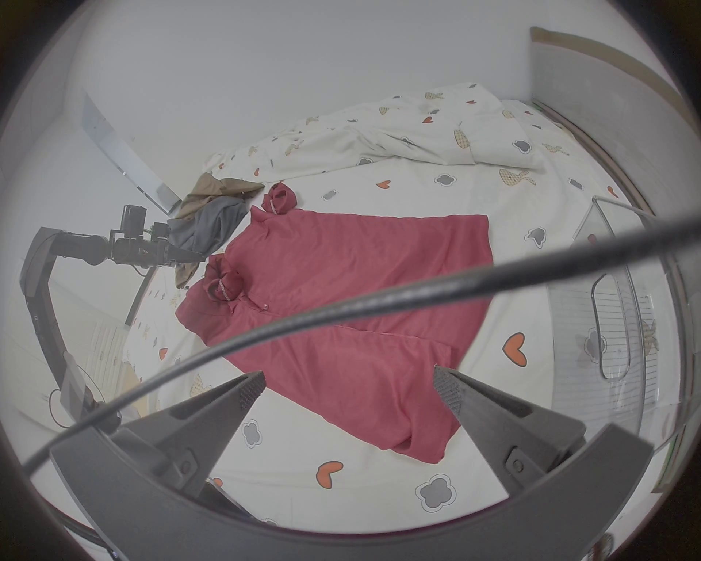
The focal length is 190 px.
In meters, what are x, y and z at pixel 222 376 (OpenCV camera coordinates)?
(-0.249, 0.186, 0.303)

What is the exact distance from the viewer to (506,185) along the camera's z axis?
29.4cm

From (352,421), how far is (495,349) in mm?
190

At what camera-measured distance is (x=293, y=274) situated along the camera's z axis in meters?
0.36

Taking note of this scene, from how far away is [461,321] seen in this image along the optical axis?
0.661 ft

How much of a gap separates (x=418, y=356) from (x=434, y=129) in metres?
0.49

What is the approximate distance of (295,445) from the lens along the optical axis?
0.681ft

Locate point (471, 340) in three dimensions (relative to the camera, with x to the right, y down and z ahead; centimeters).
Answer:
(14.4, 7.1, 19.5)

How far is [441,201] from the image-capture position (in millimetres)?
331

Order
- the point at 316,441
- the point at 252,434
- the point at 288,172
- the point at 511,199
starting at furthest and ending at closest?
the point at 288,172
the point at 511,199
the point at 252,434
the point at 316,441

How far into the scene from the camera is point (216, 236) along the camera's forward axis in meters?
0.54

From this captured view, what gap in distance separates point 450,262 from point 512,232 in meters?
0.13

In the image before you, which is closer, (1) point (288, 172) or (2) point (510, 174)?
(2) point (510, 174)

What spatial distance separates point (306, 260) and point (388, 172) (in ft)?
0.99

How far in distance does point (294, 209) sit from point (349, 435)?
1.482 ft

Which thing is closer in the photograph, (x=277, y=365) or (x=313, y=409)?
(x=313, y=409)

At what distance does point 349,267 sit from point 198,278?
514 mm

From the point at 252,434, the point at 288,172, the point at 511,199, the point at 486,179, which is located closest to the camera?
the point at 252,434

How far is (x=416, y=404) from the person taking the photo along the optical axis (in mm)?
171

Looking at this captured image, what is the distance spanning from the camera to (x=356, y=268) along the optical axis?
314 millimetres

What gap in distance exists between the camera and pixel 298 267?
0.37 meters

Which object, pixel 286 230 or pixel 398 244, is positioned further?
pixel 286 230

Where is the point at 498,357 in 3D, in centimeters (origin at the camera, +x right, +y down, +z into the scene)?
(18.0, 9.2, 18.4)
